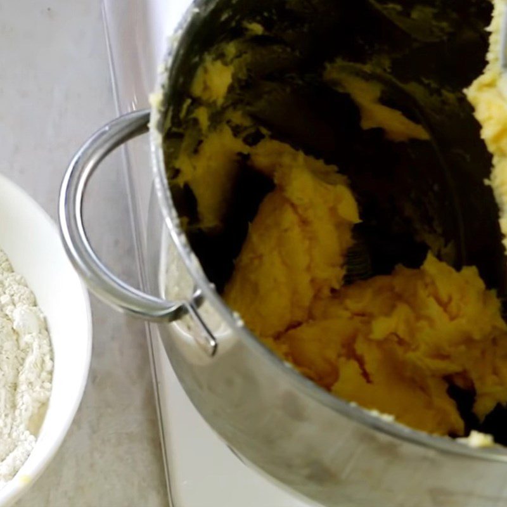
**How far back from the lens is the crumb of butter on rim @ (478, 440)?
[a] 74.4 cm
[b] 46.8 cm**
[b] 46.8 cm

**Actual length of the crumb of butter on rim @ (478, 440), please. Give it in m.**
0.015 m

